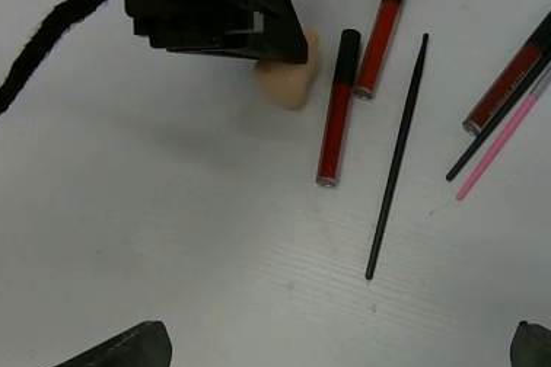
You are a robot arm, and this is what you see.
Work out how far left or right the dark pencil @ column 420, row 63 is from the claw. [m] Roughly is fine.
0.05 metres to the right
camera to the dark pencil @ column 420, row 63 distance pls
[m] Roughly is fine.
0.37 metres
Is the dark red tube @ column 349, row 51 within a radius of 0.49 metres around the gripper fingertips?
Yes
